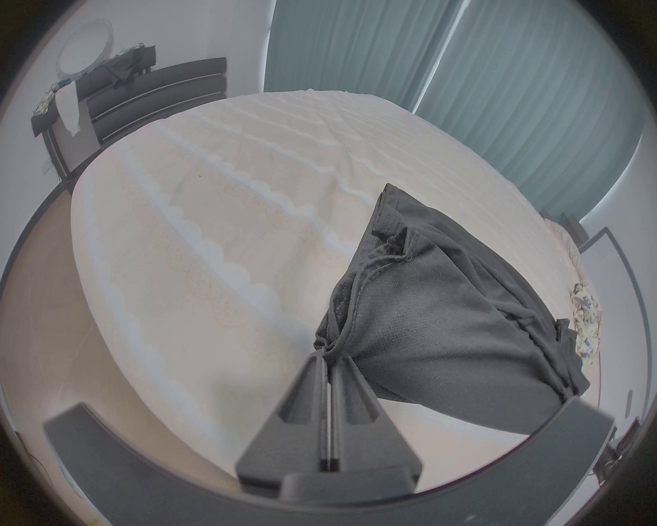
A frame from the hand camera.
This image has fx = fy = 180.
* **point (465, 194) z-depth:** 294 millimetres
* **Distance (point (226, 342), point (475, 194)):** 506 millimetres
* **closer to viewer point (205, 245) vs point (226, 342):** Point (226, 342)
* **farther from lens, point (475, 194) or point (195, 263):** Point (475, 194)
